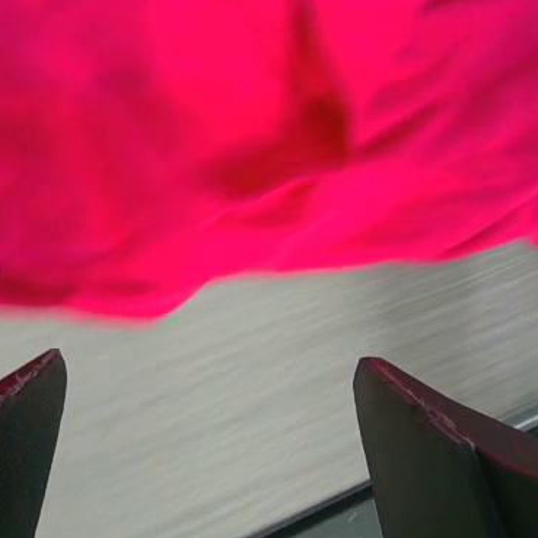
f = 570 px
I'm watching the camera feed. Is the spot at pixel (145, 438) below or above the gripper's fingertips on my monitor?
Below
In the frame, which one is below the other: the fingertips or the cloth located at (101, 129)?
The fingertips
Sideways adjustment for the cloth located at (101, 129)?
Left 4.9 cm
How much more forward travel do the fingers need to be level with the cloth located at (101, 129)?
Approx. 12.8 cm
